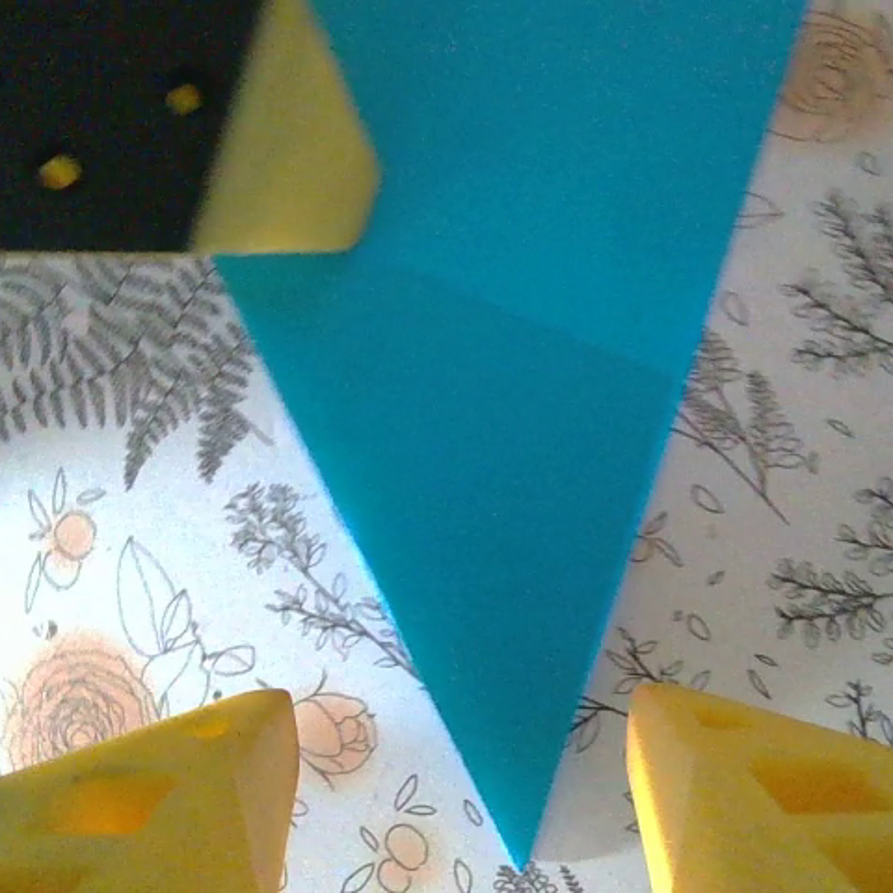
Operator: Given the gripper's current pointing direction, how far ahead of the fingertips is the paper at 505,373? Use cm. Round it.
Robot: About 6 centimetres
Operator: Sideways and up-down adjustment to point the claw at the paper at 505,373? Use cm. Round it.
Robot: Right: 1 centimetre; up: 3 centimetres
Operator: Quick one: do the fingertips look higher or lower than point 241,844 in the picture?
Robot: Higher
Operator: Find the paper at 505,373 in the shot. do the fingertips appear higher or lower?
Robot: Lower
